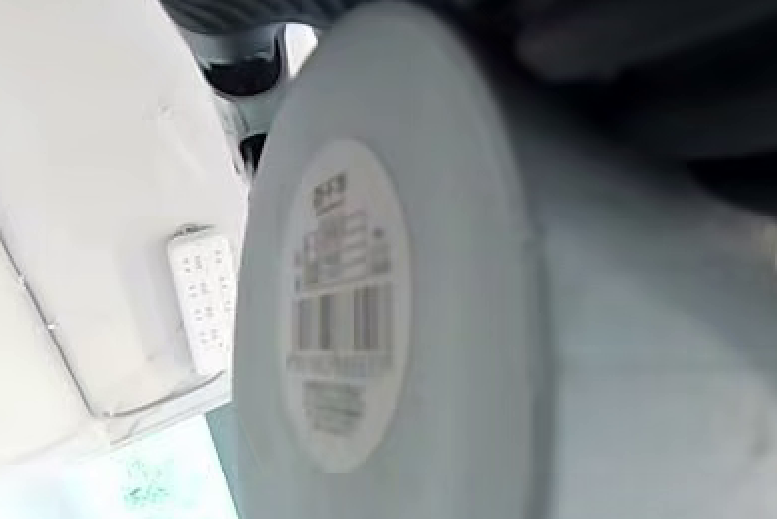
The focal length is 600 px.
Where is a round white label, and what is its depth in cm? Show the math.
Location: (347, 289)
Edge pixels: (339, 472), (351, 141)
Size in the image = sqrt((351 - 339)^2 + (472 - 141)^2) = 331 px
Actual size ≈ 4.2 cm
Distance = focal length * actual size / size in the image = 600 * 4.2 / 331 = 7.6 cm
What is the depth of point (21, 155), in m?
0.586
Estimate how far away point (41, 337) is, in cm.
66.3
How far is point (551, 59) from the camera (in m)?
0.061
